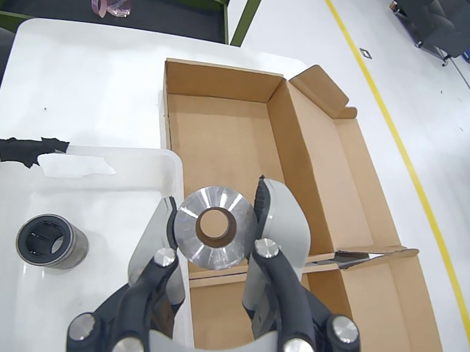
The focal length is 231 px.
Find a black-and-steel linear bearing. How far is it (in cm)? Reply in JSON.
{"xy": [52, 242], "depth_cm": 25.9}
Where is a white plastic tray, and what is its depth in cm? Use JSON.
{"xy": [83, 158], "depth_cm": 24.7}
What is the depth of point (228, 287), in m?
0.325
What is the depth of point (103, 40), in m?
0.407
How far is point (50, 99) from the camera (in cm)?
34.5
